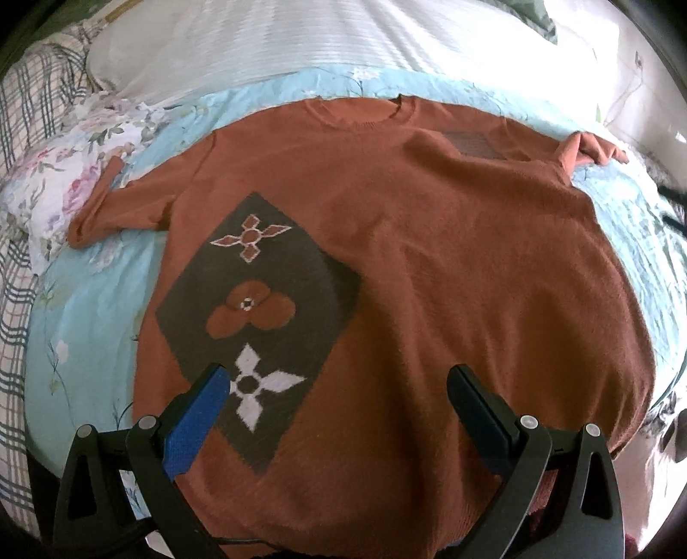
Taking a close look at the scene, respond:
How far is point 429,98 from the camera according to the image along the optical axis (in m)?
0.367

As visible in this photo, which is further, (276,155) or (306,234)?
(276,155)

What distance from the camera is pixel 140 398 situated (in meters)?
0.134

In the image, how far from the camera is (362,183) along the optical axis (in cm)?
21.4

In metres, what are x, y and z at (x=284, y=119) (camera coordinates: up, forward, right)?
(0.247, 0.349, -0.089)

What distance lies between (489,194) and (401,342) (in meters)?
0.160

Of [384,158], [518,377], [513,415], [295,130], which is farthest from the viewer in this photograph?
[295,130]

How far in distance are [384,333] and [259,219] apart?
142 millimetres

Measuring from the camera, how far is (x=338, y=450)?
0.116m

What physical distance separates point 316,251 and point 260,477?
15.0 cm

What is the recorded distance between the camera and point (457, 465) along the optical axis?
0.100 metres

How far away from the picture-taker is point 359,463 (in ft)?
0.366

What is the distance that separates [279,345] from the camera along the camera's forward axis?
0.151 meters

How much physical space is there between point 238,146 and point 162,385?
28.7cm

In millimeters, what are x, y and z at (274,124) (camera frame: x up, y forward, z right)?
(231, 338, -101)

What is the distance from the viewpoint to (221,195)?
24.0cm

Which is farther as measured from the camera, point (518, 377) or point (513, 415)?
point (518, 377)

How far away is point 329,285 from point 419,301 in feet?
0.188

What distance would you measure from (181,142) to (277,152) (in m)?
0.311

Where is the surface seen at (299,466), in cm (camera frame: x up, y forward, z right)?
(-9.8, 11.3, -2.3)

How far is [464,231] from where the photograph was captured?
18.1cm

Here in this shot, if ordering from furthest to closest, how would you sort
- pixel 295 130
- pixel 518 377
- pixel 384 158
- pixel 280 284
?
pixel 295 130
pixel 384 158
pixel 280 284
pixel 518 377

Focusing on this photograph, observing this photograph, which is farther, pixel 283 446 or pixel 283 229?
pixel 283 229
